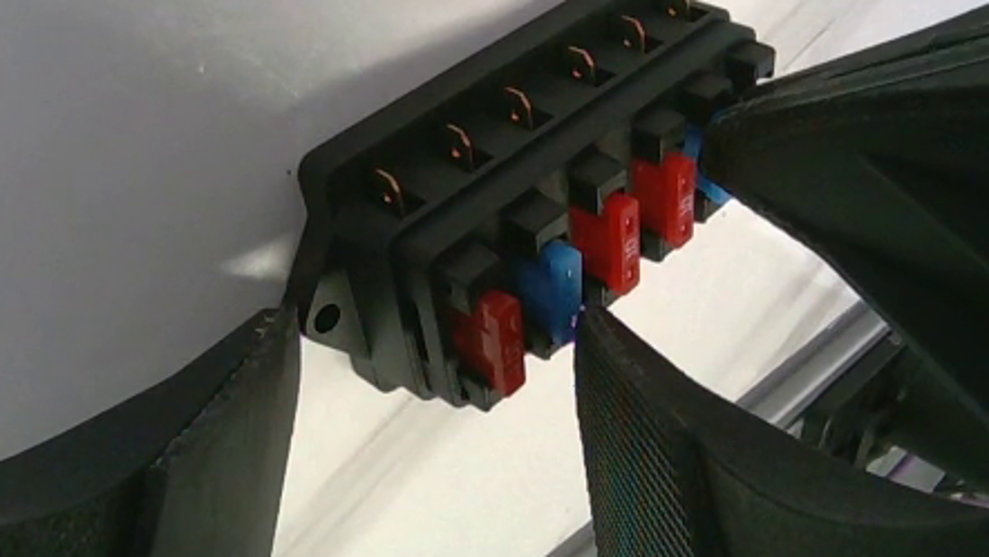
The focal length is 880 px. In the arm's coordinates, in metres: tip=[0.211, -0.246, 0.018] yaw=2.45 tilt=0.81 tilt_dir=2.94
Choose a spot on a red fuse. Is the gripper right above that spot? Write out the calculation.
Red fuse: pixel (605, 238)
Where the gripper would land: (396, 314)
Gap right in the image ~ 0.029 m
Gap up in the image ~ 0.011 m
Image right, in the arm's axes = (cos(yaw), sin(yaw)) = (cos(2.45), sin(2.45)) = (-0.770, 0.638)
Image up, in the arm's axes = (-sin(yaw), cos(yaw)) = (-0.638, -0.770)
Move = gap right * image right + gap up * image up = 0.029 * (-0.770, 0.638) + 0.011 * (-0.638, -0.770) = (-0.029, 0.010) m
New position = tip + move = (0.211, -0.246) + (-0.029, 0.010) = (0.182, -0.236) m
Length of the move = sqrt((-0.029)**2 + 0.010**2) = 0.031 m
Lined up (within 0.02 m)? 0.031 >= 0.02, so no
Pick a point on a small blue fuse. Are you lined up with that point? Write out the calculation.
Small blue fuse: pixel (551, 282)
Where the gripper would land: (396, 314)
Gap right in the image ~ 0.015 m
Gap up in the image ~ 0.010 m
Image right, in the arm's axes = (cos(yaw), sin(yaw)) = (cos(2.45), sin(2.45)) = (-0.770, 0.638)
Image up, in the arm's axes = (-sin(yaw), cos(yaw)) = (-0.638, -0.770)
Move = gap right * image right + gap up * image up = 0.015 * (-0.770, 0.638) + 0.010 * (-0.638, -0.770) = (-0.018, 0.002) m
New position = tip + move = (0.211, -0.246) + (-0.018, 0.002) = (0.193, -0.244) m
Length of the move = sqrt((-0.018)**2 + 0.002**2) = 0.018 m
Lined up (within 0.02 m)? 0.018 < 0.02, so yes
